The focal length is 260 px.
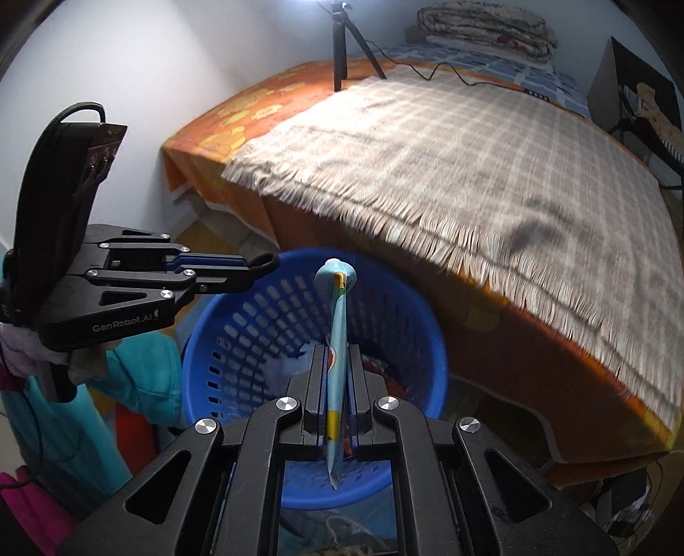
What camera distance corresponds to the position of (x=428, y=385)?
20.0cm

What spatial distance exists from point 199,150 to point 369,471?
1.861ft

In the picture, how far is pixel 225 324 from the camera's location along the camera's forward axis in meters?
0.28

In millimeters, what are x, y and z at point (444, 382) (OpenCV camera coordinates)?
(83, 76, 181)

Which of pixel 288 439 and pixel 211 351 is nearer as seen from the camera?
pixel 288 439

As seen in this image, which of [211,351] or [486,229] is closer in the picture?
[486,229]

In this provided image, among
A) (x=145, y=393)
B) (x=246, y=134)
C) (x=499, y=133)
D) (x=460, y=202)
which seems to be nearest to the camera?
(x=460, y=202)

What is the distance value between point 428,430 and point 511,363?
0.19 m

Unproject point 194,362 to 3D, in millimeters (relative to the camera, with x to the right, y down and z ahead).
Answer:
(-149, 81, 239)

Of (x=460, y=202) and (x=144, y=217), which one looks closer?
(x=460, y=202)

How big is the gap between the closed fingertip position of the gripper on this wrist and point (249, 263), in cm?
9.6

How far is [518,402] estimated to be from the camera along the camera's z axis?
0.24 meters

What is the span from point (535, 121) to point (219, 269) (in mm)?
489

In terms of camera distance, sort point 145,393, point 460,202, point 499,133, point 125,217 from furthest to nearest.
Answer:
point 125,217
point 145,393
point 499,133
point 460,202

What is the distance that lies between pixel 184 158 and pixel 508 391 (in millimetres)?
727

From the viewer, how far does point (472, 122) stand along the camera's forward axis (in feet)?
0.91

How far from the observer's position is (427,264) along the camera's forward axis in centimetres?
19.1

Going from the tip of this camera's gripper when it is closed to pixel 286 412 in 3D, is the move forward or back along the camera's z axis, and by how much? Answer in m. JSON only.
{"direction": "back", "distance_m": 0.056}

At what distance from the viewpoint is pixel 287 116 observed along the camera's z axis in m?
0.39

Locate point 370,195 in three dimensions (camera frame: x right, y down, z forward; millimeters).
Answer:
(31, -80, 228)

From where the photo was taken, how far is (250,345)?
33.0 cm

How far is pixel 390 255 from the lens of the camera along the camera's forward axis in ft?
0.72

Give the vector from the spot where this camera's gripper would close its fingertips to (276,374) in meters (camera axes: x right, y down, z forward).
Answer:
(-0.092, 0.099, 0.245)

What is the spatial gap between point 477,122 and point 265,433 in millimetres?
404

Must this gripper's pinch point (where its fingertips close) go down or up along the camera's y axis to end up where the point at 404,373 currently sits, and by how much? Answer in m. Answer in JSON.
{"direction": "down", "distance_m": 0.089}

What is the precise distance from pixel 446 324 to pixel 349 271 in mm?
153

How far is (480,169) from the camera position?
0.22 metres
